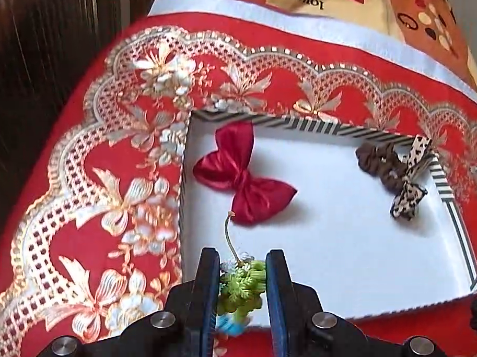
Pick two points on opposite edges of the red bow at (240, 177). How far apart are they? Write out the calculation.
Physical size ~ 10.2 cm
Edge pixels: (214, 138), (269, 219)
Size in pixels = sqrt((269 - 214)**2 + (219 - 138)**2) = 98 px
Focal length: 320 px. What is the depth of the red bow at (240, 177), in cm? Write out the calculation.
Distance = focal length * physical size / size in pixels = 320 * 10.2 / 98 = 33.3 cm
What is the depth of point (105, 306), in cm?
24.8
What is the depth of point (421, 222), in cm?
36.1
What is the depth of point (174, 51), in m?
0.431
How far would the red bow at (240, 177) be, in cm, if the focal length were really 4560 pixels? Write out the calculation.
Distance = focal length * physical size / size in pixels = 4560 * 10.2 / 98 = 474.6 cm
